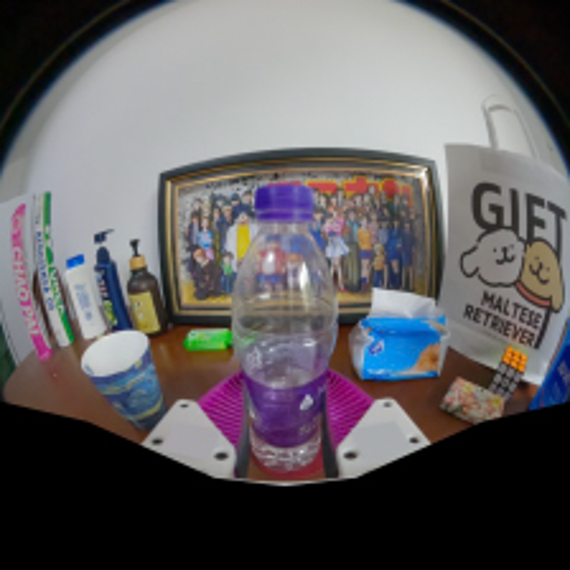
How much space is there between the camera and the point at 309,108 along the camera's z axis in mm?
401

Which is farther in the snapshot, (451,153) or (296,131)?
(296,131)

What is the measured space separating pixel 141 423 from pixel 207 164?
17.76 inches

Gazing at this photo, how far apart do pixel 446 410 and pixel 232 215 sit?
483mm

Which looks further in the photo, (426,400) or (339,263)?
(339,263)

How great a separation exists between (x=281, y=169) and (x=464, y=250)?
0.36 m

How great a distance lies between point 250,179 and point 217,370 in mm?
357

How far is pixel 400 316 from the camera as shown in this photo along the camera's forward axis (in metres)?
0.26

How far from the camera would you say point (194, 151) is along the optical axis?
436 mm

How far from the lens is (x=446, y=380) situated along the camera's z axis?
0.776 feet

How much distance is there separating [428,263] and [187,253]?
1.652 ft

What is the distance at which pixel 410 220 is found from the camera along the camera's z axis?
0.39 m

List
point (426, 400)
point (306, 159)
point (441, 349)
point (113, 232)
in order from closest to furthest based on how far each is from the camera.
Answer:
point (426, 400), point (441, 349), point (306, 159), point (113, 232)

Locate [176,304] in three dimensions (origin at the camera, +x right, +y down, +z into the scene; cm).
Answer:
(-23.9, 4.4, 44.2)

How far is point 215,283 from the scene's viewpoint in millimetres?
435

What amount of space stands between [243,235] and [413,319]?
1.080ft

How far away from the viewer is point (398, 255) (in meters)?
0.40

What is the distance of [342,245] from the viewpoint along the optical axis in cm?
40.5

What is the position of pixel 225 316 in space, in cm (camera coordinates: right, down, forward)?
(-12.2, 6.6, 42.9)

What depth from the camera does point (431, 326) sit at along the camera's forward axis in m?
0.24

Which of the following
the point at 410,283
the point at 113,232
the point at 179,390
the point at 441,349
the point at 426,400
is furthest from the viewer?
the point at 113,232

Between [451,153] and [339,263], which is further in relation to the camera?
[339,263]

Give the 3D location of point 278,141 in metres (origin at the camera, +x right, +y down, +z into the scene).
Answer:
(-0.018, -0.322, 0.427)
